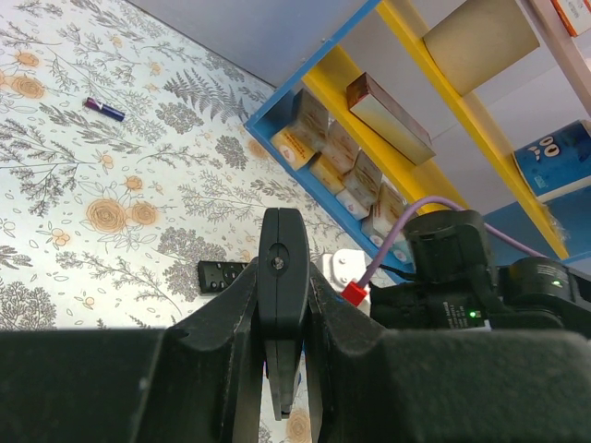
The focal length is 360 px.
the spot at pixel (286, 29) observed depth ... 25.7 inches
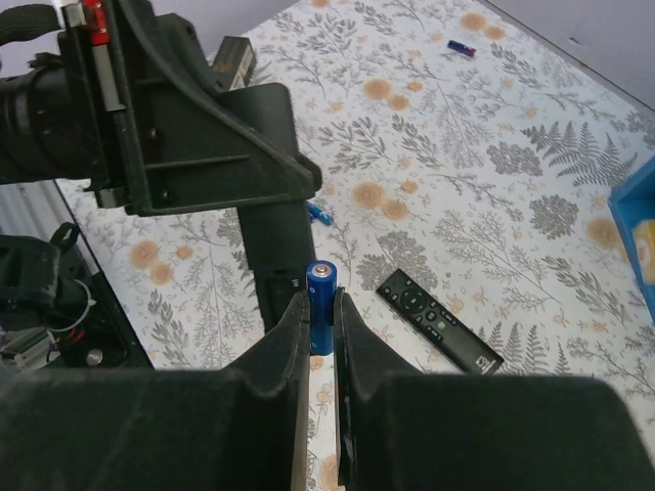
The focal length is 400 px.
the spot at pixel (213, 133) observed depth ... 7.6 inches
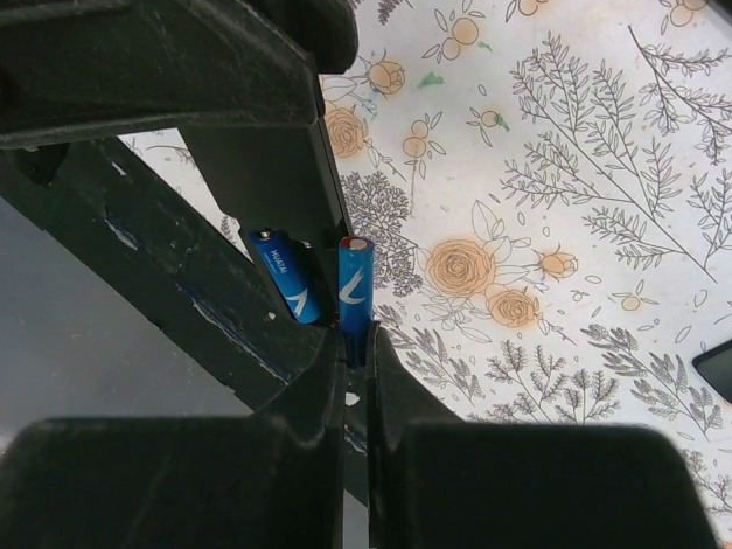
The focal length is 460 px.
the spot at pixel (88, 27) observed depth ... 3.3 inches
